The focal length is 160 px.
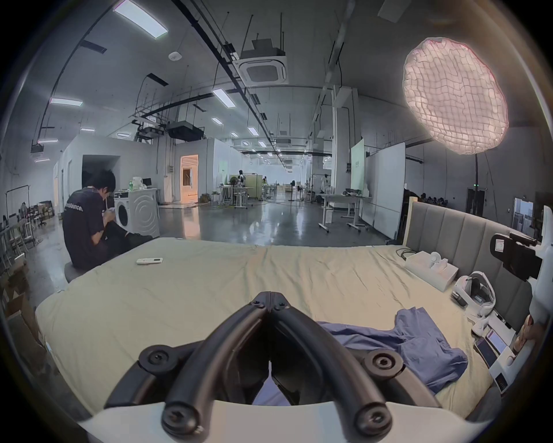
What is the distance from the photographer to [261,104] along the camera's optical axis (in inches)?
236.24

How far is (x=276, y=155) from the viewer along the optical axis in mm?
7001

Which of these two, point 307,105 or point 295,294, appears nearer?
point 295,294

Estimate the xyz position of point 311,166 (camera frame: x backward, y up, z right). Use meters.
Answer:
(-6.835, 2.466, 1.537)

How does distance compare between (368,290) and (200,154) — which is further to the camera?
(200,154)

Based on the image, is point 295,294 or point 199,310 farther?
point 295,294

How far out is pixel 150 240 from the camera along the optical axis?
3.340 ft

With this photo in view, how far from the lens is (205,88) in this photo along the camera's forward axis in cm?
365.8

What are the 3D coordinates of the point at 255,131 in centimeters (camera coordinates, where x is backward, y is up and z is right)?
(-691.1, 424.5, -101.2)

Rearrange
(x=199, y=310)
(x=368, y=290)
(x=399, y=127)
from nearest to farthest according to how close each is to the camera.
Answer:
(x=199, y=310), (x=368, y=290), (x=399, y=127)

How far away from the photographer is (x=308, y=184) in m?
6.893

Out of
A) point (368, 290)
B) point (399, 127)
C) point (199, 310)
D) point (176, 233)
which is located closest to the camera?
point (199, 310)

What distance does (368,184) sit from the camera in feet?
12.379

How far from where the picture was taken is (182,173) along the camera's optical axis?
677.0 cm

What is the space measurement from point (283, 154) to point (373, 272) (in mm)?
7019

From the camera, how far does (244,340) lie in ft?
0.202

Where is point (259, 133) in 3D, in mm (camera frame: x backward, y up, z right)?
(-7234, 4364, -814)

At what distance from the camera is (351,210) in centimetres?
520.5

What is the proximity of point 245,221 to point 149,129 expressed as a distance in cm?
603.4

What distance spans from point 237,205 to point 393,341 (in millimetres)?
6117

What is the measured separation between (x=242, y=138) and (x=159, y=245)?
7.690 meters

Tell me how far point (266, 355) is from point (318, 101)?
713.1 cm

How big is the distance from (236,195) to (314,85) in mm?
5268
